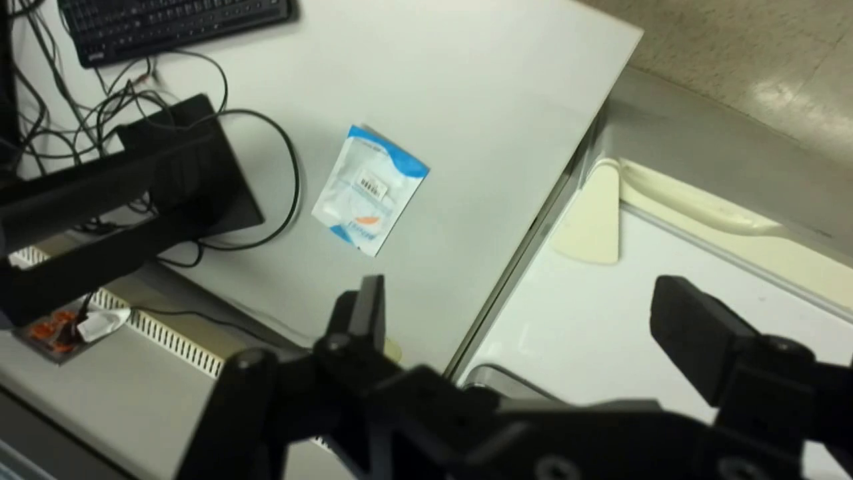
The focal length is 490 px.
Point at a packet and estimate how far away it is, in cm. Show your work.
Position in the image: (371, 190)
Edges: (333, 168), (402, 212)
Size in the image = sqrt((402 - 333)**2 + (212 - 168)**2) = 82 px
Physical size ~ 14.7 cm
Depth = focal length * physical size / size in the image = 490 * 14.7 / 82 = 87.8 cm
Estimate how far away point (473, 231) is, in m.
0.796
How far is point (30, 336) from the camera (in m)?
0.910
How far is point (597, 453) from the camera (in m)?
0.085
